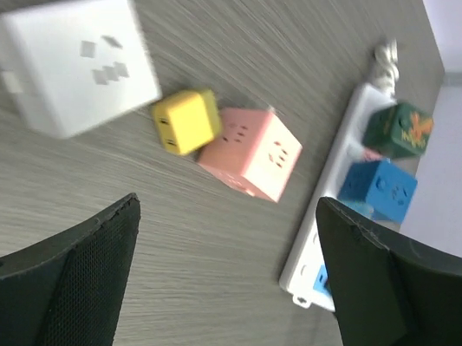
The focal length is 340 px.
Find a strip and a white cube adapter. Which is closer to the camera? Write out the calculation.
Strip: pixel (327, 180), depth ≈ 44.0 cm
White cube adapter: pixel (69, 63), depth ≈ 15.8 cm
Comparison: 15.8 < 44.0
Closer: white cube adapter
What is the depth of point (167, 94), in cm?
26.8
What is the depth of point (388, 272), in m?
0.082
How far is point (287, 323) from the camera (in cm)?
47.3
